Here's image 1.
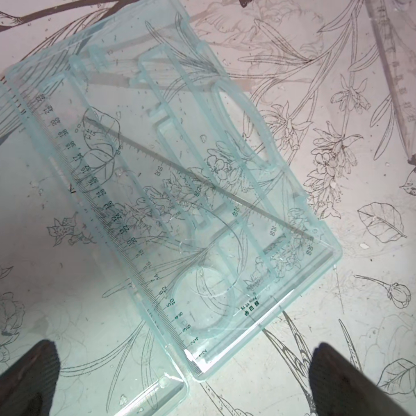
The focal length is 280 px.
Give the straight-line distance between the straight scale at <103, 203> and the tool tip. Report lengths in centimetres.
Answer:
roughly 14 cm
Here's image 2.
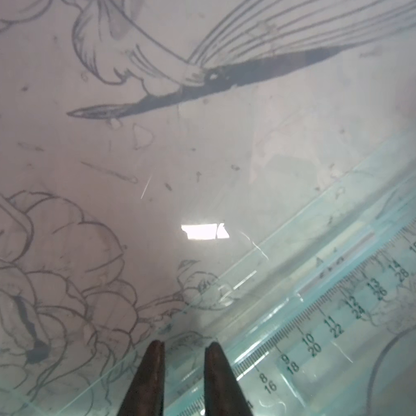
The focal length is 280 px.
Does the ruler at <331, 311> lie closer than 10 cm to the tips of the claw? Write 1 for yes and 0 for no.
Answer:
1
